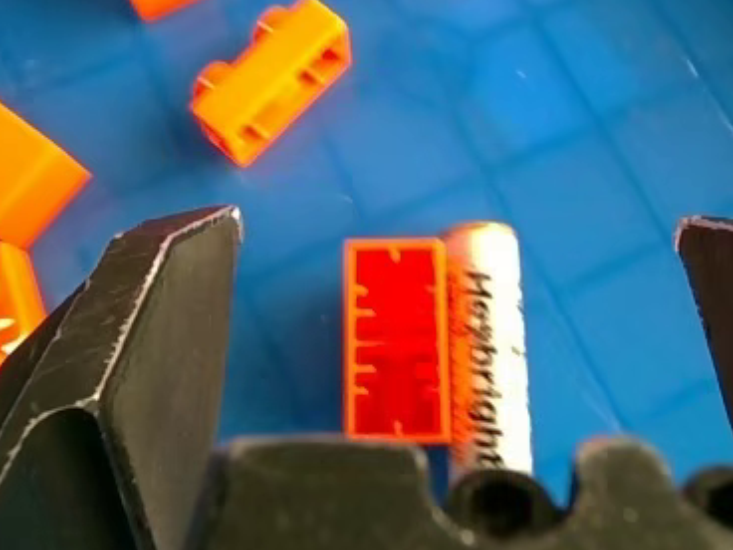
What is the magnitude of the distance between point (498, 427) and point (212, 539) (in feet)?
0.263

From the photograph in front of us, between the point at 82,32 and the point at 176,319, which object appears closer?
the point at 176,319

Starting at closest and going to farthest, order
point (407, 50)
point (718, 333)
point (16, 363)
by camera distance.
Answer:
point (16, 363), point (718, 333), point (407, 50)

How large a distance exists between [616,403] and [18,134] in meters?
0.113

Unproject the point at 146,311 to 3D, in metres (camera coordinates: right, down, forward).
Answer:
(-0.019, 0.003, 0.071)

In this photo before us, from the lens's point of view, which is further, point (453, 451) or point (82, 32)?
point (82, 32)

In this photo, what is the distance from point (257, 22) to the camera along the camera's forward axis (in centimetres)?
15.7

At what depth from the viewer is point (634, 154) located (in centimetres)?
14.7

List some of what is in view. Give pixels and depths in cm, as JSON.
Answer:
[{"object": "brick", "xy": [395, 337], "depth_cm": 12.3}]

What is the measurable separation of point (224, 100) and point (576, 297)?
72 millimetres

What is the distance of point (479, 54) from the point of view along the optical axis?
0.153 meters

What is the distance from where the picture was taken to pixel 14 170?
0.135m

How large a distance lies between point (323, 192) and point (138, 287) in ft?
0.249

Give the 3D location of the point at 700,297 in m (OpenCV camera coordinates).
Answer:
(0.044, 0.003, 0.101)

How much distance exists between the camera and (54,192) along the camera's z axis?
143 mm

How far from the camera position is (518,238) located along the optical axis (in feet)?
0.472

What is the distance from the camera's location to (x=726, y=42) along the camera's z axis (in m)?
0.153

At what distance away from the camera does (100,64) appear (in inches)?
6.08
